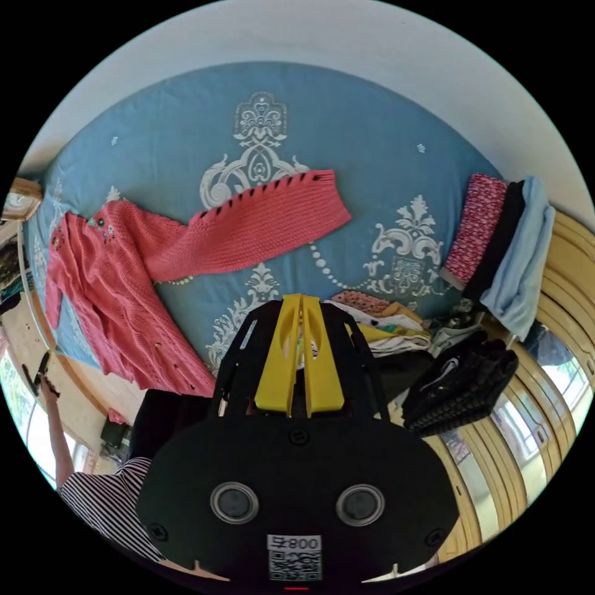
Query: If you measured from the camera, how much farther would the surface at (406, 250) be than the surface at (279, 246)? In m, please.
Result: 0.054 m
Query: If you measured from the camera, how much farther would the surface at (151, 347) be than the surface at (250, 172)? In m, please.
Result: 0.133 m
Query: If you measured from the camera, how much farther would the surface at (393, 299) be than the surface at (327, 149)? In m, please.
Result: 0.200 m
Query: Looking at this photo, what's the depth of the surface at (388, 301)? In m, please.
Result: 0.472 m
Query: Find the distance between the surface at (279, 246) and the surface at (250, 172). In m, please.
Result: 0.166 m
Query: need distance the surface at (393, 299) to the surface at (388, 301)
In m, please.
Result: 0.016 m
